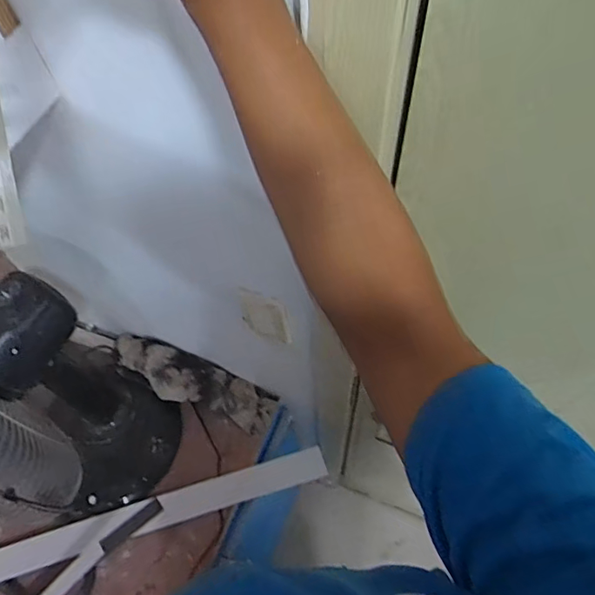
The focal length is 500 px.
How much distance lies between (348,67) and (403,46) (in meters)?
0.035

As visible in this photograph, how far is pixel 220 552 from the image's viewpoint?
944 millimetres

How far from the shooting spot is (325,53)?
0.313m

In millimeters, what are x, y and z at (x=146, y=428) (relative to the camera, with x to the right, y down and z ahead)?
(-307, 266, 1015)

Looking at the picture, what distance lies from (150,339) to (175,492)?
0.312 metres

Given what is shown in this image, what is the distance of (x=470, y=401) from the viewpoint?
0.278m

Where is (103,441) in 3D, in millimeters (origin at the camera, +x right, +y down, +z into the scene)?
(-385, 285, 988)

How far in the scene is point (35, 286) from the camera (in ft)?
2.243

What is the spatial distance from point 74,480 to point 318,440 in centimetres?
56.5

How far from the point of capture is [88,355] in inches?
43.56

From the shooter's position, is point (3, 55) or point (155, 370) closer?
point (3, 55)

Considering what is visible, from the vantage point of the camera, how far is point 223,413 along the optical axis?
1.033m

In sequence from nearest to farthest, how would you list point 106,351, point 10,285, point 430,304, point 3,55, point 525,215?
point 430,304 → point 3,55 → point 525,215 → point 10,285 → point 106,351

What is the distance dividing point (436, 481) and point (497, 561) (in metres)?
0.049

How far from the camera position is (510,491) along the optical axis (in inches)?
9.39

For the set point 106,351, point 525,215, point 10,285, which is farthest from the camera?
point 106,351

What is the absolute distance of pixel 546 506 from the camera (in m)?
0.227

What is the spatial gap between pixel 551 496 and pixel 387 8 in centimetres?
26.5

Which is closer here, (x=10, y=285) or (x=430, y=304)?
(x=430, y=304)

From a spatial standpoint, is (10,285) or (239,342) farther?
(239,342)

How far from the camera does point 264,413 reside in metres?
1.032

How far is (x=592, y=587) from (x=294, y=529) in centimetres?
152.6

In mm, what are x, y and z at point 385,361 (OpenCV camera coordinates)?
(56, 40, 316)
